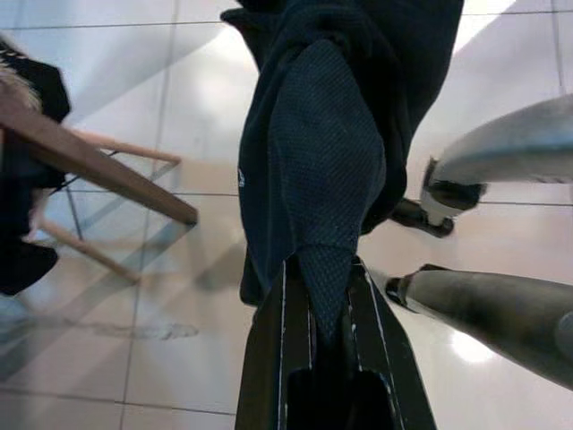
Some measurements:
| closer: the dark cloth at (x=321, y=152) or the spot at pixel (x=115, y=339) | the dark cloth at (x=321, y=152) |
